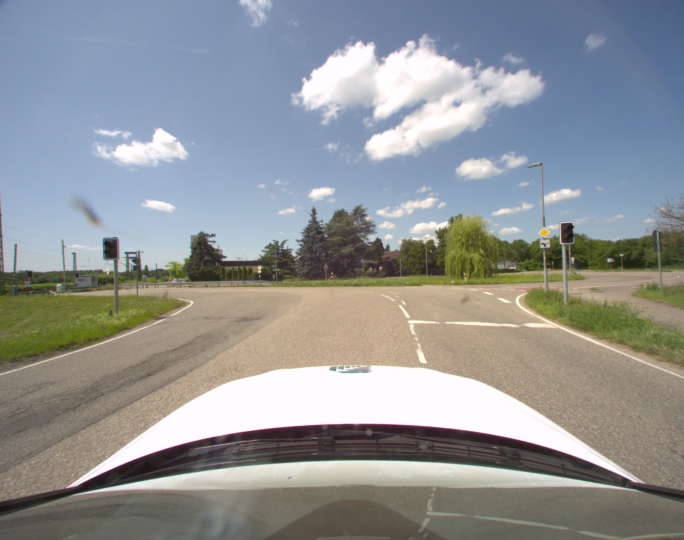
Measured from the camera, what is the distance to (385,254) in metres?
74.0

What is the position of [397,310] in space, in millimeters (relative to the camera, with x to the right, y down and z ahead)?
(1793, 1482, 9069)

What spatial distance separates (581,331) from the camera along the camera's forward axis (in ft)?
19.5

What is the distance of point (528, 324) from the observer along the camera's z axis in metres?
6.66

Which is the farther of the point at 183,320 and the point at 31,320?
the point at 31,320

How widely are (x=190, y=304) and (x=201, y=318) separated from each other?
5757 millimetres

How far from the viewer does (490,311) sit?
28.5ft

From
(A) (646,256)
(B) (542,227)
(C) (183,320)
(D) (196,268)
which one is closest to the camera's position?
(C) (183,320)

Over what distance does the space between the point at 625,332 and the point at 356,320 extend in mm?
5845

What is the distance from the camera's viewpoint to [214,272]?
4569 centimetres

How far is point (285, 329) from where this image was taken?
6633 mm

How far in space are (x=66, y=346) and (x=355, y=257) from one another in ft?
167

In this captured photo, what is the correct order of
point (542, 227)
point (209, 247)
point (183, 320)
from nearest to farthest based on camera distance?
point (183, 320) → point (542, 227) → point (209, 247)

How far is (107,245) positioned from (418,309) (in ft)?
37.1

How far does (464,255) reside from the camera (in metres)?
34.6

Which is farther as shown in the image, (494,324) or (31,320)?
(31,320)

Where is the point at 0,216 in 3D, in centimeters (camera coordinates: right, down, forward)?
(-3544, -523, 2616)

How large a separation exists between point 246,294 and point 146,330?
11.2 m

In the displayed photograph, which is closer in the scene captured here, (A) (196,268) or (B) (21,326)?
(B) (21,326)

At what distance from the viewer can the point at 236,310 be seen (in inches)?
410

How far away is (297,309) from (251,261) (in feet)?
160

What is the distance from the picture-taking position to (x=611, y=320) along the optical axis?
5583 millimetres

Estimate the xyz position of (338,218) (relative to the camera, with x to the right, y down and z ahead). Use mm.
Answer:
(-2039, -11760, 61400)
